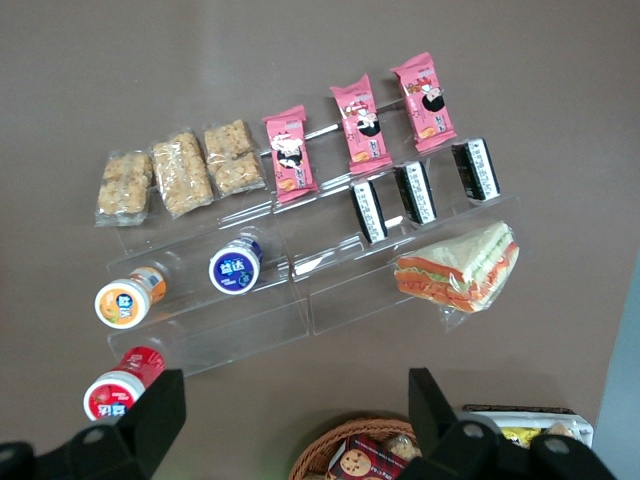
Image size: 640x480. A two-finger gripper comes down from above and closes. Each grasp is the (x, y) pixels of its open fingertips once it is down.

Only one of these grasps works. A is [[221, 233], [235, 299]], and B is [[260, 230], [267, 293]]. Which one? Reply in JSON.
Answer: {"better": "A", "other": "slips"}

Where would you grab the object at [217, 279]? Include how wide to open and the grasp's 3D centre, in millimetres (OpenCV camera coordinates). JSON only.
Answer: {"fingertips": [[210, 246], [264, 284]], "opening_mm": 77, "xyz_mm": [-104, 30, 461]}

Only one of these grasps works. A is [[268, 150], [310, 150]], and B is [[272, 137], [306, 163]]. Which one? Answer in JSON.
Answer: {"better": "A", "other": "too_narrow"}

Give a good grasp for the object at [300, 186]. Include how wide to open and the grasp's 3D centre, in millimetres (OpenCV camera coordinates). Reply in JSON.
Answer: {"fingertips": [[266, 159], [314, 152]], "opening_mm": 69, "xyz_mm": [-48, -120, 547]}

